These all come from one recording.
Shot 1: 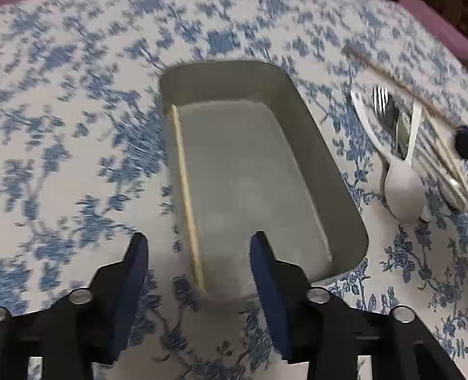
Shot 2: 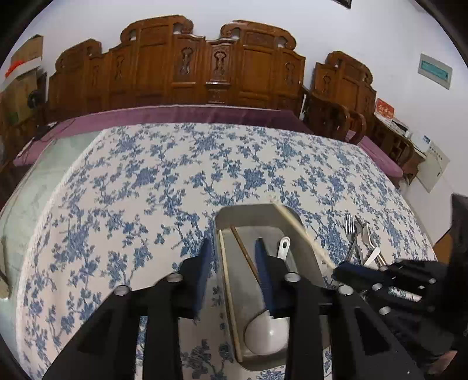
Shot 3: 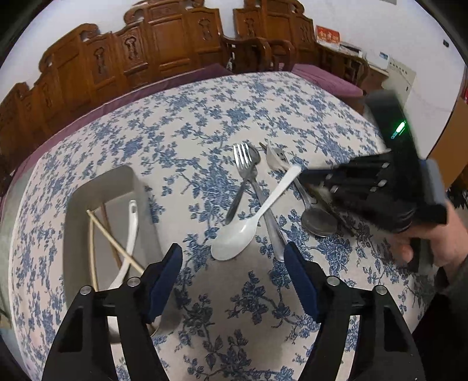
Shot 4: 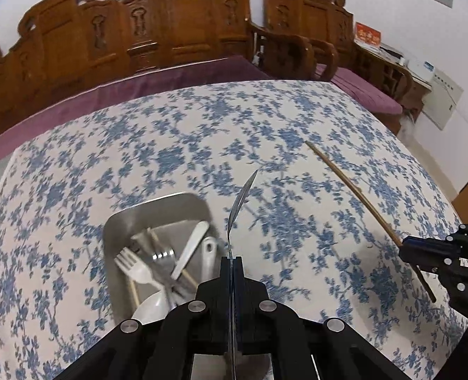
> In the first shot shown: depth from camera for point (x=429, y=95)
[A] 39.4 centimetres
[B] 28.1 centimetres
A
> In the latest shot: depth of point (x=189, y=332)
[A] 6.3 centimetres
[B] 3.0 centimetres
A
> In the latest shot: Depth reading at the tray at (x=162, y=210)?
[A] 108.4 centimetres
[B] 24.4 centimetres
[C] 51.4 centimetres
B
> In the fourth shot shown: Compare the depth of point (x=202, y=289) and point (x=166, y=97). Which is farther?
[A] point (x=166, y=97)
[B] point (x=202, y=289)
A
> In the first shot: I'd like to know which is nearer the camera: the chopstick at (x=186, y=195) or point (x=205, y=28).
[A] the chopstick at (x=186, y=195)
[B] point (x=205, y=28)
A
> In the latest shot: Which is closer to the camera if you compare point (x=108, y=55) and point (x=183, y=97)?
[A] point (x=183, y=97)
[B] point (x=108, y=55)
A
